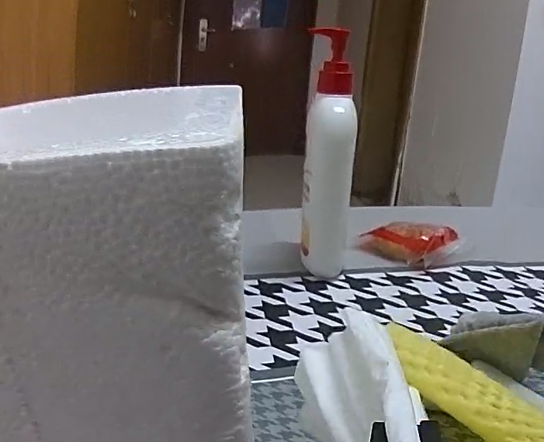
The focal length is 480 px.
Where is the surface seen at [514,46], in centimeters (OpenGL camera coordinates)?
(68.7, 56.5, -125.9)

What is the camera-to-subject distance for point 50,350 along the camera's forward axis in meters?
0.127

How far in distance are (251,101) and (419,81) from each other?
2023 mm

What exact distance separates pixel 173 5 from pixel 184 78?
0.698 m

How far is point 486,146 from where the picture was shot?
1.429 m

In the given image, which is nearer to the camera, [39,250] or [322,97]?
[39,250]

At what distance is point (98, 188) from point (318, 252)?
0.284m

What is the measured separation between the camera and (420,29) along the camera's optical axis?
1967 millimetres

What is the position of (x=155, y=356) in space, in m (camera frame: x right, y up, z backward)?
(-0.035, -0.037, -0.132)

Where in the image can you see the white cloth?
(369, 393)

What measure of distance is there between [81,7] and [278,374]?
133.7 centimetres

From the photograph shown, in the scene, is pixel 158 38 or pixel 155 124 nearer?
pixel 155 124

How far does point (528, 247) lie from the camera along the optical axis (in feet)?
1.501

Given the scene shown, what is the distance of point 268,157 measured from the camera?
3.924 m

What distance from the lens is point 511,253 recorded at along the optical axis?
1.452ft

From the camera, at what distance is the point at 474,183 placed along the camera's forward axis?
4.955 ft

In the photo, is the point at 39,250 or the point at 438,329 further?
the point at 438,329

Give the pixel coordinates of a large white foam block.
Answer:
(36,315)

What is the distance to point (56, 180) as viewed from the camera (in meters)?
0.111
